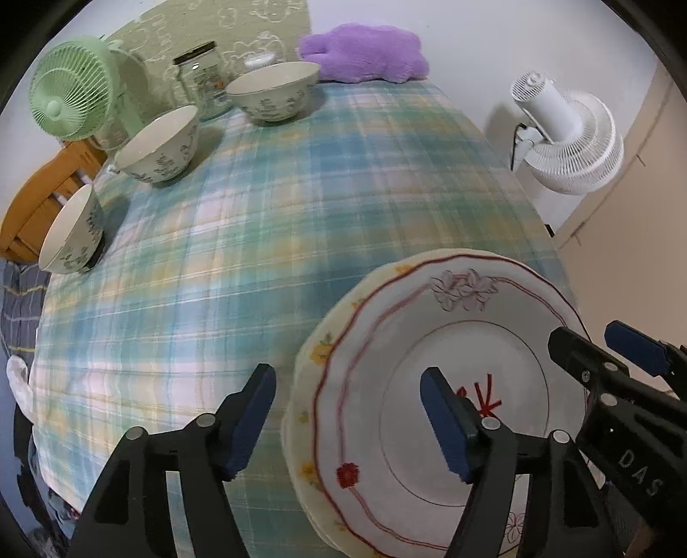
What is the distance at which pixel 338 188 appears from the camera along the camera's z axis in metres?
0.233

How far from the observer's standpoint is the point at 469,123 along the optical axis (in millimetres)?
285

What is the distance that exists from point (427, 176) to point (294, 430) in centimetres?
24.8

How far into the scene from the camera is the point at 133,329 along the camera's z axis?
0.613 feet

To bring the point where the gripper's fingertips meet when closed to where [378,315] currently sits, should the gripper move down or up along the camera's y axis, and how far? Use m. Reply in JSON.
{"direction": "up", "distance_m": 0.027}

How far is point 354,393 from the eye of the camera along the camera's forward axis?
0.121 m

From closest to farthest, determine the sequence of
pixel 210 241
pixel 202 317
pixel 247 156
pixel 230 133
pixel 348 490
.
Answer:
pixel 348 490, pixel 202 317, pixel 210 241, pixel 247 156, pixel 230 133

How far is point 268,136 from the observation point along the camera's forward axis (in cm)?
28.1

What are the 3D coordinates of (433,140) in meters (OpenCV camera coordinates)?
(0.106, -0.193, 0.265)

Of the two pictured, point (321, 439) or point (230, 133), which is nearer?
point (321, 439)

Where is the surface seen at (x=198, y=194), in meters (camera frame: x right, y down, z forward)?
(-0.166, -0.118, 0.246)

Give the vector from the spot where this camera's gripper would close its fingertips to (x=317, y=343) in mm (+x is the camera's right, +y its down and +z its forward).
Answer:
(-15, -11, 6)

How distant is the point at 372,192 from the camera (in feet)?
0.755

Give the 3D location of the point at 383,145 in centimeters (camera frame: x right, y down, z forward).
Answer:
(4.2, -17.4, 26.1)

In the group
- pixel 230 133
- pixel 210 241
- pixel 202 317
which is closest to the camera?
pixel 202 317

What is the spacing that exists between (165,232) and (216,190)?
0.071 m

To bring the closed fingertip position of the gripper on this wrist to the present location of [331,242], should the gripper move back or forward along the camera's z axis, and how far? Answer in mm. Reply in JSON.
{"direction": "forward", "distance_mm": 79}

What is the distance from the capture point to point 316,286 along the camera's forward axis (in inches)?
7.66

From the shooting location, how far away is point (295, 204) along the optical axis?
22.8 cm

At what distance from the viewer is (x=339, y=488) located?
104 millimetres

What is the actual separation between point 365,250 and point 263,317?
0.093m

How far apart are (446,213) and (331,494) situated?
0.229 meters

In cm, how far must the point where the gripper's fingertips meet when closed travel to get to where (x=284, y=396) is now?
6.1

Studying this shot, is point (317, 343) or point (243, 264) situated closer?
point (317, 343)

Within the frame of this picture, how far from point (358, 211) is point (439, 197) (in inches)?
3.14

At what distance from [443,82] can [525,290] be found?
57.2 centimetres

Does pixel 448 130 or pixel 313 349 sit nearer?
pixel 313 349
